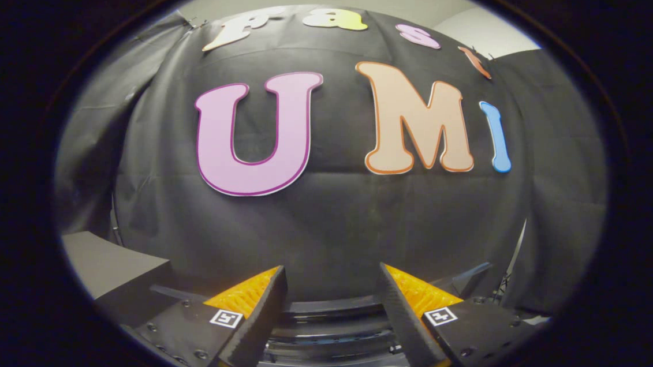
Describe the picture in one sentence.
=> A fisheye view past two gripper fingers shows colourful cut-out letters on a black fabric backdrop.
How far is the black cloth wall seen at (336, 224) from where the picture was taken? Use a full sentence.
=> The estimated depth of the black cloth wall seen at (336, 224) from the camera is 38.2 centimeters.
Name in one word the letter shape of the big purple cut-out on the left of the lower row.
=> U
how far away is point (311, 169) from the camera in this shot
Use a full sentence.
=> Point (311, 169) sits 37.6 centimeters from the camera.
From this vantage point, how far off is point (477, 247)? Use a full sentence.
=> The range from the camera to point (477, 247) is 41.5 centimeters.
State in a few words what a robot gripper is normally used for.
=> Grasping and holding objects
